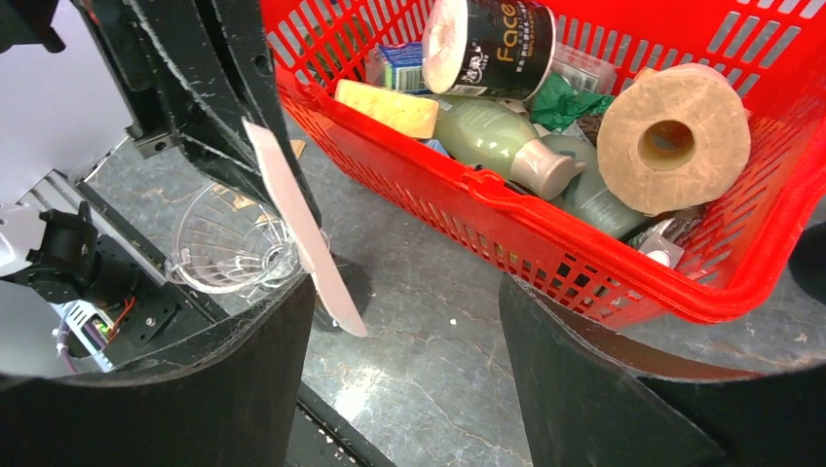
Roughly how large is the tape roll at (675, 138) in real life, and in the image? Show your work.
True size ≈ 11.2 cm
Edges: (656, 72), (688, 207)
Size in the image = √((688 - 656)² + (207 - 72)²) = 139 px
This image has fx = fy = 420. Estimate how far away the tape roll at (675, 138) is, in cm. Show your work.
Distance from the camera = focal length · true size / size in the image = 420 · 11.2 / 139 = 33.8 cm
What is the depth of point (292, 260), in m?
0.32
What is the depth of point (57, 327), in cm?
56.4
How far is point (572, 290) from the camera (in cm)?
35.4
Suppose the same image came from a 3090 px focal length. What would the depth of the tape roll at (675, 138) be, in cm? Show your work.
Distance from the camera = focal length · true size / size in the image = 3090 · 11.2 / 139 = 249.0 cm
